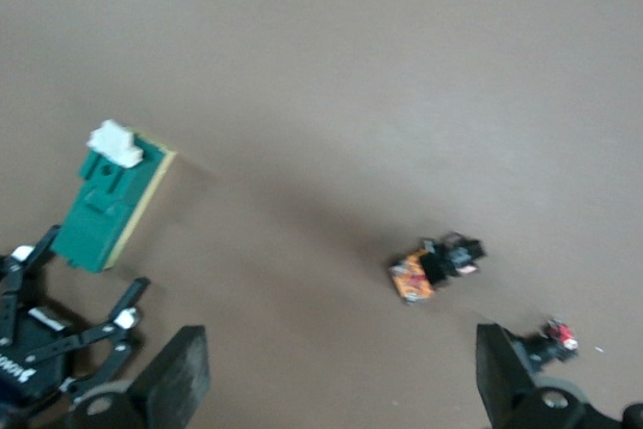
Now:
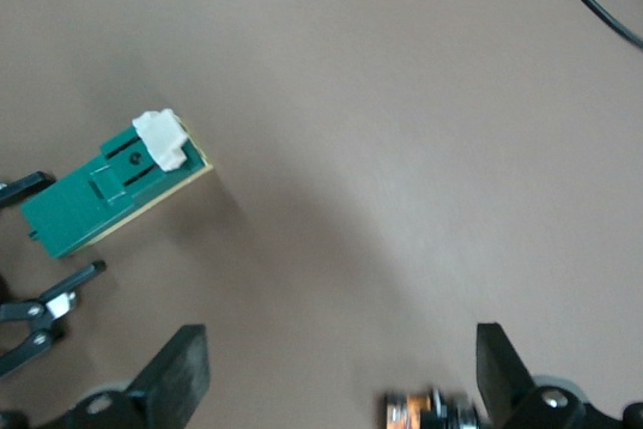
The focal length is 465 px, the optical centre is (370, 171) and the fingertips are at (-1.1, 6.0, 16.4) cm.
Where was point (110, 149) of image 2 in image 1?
[85, 172]
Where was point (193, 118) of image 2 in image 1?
[140, 120]
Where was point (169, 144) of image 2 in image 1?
[120, 145]
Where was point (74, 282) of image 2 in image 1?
[128, 298]
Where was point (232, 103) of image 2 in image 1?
[163, 95]
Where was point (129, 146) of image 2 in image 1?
[98, 163]
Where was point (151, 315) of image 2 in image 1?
[202, 300]
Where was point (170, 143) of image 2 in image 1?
[120, 143]
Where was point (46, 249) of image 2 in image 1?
[86, 272]
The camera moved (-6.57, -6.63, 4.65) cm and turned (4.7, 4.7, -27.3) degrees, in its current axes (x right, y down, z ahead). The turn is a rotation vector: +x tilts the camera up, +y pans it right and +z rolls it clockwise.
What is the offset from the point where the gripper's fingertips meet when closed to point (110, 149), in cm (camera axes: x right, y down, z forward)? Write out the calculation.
Match in image 1: (85, 172)
Lens distortion: small
Without the rotation = (85, 172) rotated by (-4.7, -4.7, 27.3) degrees = (58, 64)
Disparity in y = 64 - 149 = -85 px
Pixels from centre = 64 - 171 = -107 px
Depth = (focal length × move down - pixels from centre × move ahead) / disparity = (465 × (-6.63) - (-107) × 4.65) / (-85) = (-3082.95 - (-497.55)) / (-85) = -2585.4 / (-85) = 30.4 cm
Right of the camera ≈ -17.2 cm
Down from the camera ≈ -1.5 cm
Offset = (right, down, depth) - fingertips = (-17.2, -1.5, 30.4) - (-1.1, 6.0, 16.4) = (-16.1, -7.5, 14.0) cm
If I closed now, would that point be between the fingertips? no
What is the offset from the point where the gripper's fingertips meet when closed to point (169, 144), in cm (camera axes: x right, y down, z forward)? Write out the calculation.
Match in image 1: (120, 145)
Lens distortion: small
Without the rotation = (120, 145) rotated by (-4.7, -4.7, 27.3) degrees = (106, 57)
Disparity in y = 57 - 144 = -87 px
Pixels from centre = 57 - 171 = -114 px
Depth = (focal length × move down - pixels from centre × move ahead) / disparity = (465 × (-6.63) - (-114) × 4.65) / (-87) = (-3082.95 - (-530.1)) / (-87) = -2552.85 / (-87) = 29.3 cm
Right of the camera = (x - centre x) × depth / focal length = (169 - 370) × 29.3 / 465 = -12.7 cm
Down from the camera = (y - centre y) × depth / focal length = (144 - 171) × 29.3 / 465 = -1.7 cm
Offset = (right, down, depth) - fingertips = (-12.7, -1.7, 29.3) - (-1.1, 6.0, 16.4) = (-11.6, -7.7, 12.9) cm
If I closed now, would that point be between the fingertips? no
